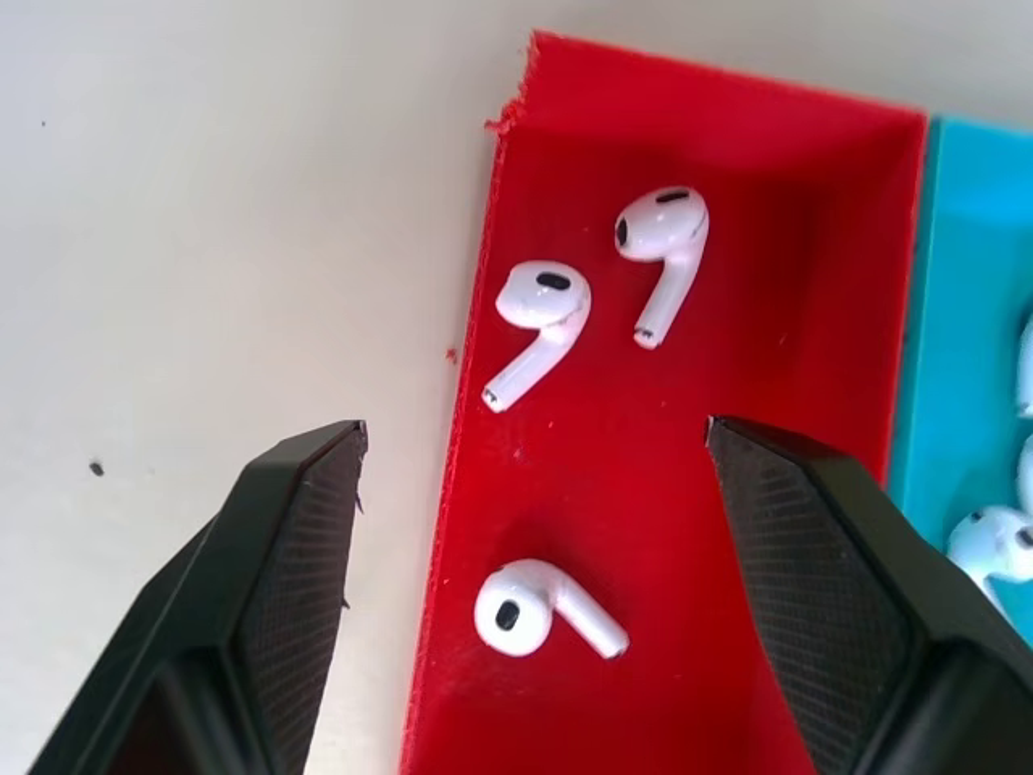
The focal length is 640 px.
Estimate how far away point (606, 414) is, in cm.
18.6
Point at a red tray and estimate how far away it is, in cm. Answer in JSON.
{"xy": [589, 480], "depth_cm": 18.5}
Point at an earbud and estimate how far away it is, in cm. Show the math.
Pixel: (518, 598)
Opposite edges: (475, 607), (602, 609)
Size in the image = sqrt((602 - 475)^2 + (609 - 607)^2) = 127 px
Actual size: about 3.5 cm
Distance from the camera = focal length * actual size / size in the image = 640 * 3.5 / 127 = 17.6 cm
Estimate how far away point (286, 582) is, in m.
0.07
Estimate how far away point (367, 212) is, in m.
0.18
